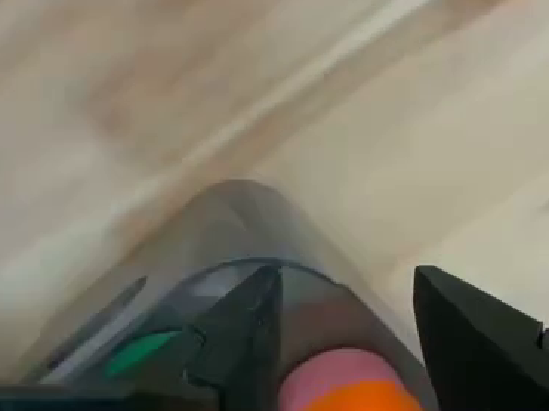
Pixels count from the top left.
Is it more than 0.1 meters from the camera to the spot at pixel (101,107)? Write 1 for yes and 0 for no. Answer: 1
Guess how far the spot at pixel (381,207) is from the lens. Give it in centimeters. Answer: Roughly 20 centimeters.
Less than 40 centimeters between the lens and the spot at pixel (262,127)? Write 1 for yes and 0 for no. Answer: 1
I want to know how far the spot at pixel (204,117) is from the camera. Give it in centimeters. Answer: Roughly 18 centimeters.
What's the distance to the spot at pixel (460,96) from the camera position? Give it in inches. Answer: Roughly 7 inches.
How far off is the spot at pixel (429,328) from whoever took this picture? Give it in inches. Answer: Roughly 4 inches.
